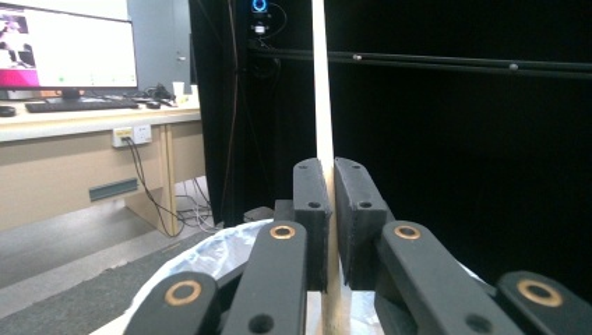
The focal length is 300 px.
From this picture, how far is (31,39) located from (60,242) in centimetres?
101.2

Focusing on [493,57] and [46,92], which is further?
[46,92]

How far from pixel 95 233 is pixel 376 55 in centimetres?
175.0

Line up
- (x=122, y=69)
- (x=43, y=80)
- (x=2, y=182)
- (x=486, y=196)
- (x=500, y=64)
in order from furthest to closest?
(x=122, y=69), (x=43, y=80), (x=2, y=182), (x=486, y=196), (x=500, y=64)

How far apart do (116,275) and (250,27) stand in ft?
4.314

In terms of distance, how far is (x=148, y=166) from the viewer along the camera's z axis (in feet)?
5.060

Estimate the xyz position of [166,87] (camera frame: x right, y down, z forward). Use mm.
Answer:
(-836, -518, 1944)

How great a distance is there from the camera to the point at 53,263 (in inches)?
57.28

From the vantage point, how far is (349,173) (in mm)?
96

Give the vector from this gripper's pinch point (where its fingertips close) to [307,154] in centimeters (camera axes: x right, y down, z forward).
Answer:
(4.5, -7.2, 135.2)

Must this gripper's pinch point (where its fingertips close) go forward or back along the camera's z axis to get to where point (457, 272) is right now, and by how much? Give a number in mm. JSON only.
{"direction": "back", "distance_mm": 56}

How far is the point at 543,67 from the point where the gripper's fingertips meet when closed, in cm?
99.5

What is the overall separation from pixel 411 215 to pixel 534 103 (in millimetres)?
529

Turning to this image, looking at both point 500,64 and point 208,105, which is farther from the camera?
point 208,105

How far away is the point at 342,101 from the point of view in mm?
1247

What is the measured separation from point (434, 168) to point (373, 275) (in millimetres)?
1086

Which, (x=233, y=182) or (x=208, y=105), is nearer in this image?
(x=208, y=105)

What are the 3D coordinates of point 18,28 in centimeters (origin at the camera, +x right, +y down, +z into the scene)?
(-119.1, -59.7, 129.5)

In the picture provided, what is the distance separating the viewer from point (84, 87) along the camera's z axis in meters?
1.534

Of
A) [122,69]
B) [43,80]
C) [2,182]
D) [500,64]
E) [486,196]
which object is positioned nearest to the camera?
[500,64]

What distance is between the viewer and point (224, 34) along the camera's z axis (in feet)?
4.345

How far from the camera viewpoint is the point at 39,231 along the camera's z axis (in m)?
1.690

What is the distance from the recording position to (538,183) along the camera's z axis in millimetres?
883

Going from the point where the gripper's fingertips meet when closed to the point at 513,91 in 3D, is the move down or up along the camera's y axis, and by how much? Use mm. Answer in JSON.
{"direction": "up", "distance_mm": 229}

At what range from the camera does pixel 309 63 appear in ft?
4.374

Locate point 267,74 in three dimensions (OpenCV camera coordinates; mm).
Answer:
(-142, -450, 1466)

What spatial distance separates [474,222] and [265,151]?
1.000m
